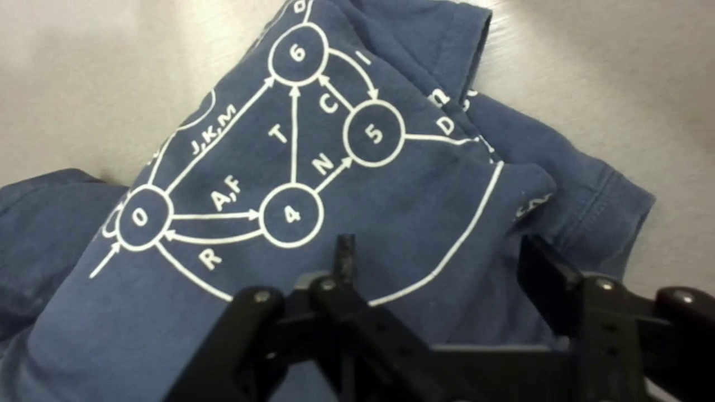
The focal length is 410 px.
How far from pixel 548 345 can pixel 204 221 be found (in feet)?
0.52

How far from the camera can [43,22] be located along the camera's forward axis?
259mm

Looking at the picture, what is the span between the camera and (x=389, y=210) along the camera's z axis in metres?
0.18

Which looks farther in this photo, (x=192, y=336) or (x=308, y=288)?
(x=192, y=336)

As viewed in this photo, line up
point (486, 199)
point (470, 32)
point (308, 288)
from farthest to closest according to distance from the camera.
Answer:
1. point (470, 32)
2. point (486, 199)
3. point (308, 288)

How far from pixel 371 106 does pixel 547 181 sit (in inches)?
3.01

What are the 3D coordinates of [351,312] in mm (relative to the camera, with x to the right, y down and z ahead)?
(-2, 28, 103)

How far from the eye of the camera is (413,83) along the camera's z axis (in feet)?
0.59

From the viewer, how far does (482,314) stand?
0.18 metres

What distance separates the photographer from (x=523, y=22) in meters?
0.20

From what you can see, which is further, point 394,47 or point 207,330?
point 394,47

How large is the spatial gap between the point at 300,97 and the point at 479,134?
82 millimetres

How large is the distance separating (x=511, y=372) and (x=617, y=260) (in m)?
0.12

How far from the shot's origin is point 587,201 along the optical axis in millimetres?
165

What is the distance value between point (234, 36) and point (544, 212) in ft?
0.61

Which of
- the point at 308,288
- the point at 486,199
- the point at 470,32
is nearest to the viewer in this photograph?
the point at 308,288

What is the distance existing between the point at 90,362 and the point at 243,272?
0.239ft

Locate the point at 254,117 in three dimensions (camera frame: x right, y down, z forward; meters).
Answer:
(-0.044, -0.036, 0.173)

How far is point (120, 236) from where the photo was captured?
6.94 inches

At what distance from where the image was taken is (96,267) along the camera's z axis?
17.7 cm

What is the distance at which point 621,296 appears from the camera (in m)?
0.12

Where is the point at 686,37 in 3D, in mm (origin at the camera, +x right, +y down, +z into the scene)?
(149, -75, 187)

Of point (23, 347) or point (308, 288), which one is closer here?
point (308, 288)
